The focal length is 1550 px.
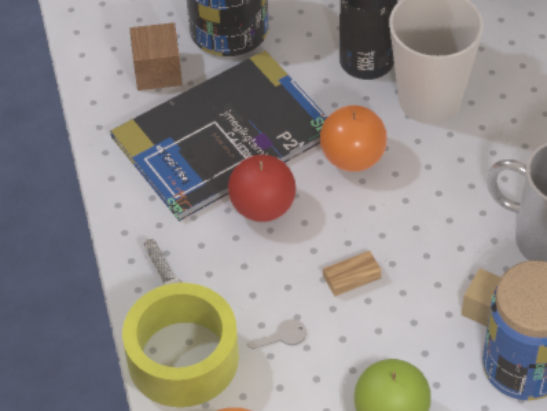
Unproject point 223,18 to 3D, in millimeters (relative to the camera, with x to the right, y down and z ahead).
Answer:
(-51, -190, 1575)

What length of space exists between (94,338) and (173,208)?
2.279ft

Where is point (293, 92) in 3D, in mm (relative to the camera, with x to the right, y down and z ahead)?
(20, -115, 1582)

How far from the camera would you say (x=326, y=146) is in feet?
4.936

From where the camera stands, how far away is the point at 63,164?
2.336 meters

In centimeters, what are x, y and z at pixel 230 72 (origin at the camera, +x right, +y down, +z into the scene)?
(-4.5, -13.8, 160.1)

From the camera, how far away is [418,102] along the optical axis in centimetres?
154.0

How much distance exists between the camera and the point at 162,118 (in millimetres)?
1565

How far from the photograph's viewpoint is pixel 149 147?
60.77 inches

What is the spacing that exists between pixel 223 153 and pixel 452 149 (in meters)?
0.229

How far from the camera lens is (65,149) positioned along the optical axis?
2.353m

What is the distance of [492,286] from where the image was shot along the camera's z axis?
1409 mm

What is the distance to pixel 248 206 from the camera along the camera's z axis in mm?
1464

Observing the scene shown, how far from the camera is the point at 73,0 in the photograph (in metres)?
1.683

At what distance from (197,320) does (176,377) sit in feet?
0.310

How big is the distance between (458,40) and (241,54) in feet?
0.757
